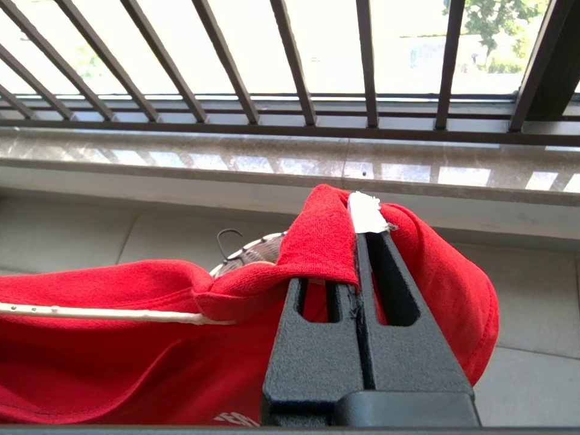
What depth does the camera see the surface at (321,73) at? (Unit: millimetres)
756 mm

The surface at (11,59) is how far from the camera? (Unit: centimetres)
88.0 cm

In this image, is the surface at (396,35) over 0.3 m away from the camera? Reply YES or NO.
YES

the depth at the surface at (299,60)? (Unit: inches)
26.6 in

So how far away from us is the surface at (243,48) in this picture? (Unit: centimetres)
74.0 cm

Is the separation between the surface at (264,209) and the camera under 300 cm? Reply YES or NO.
YES

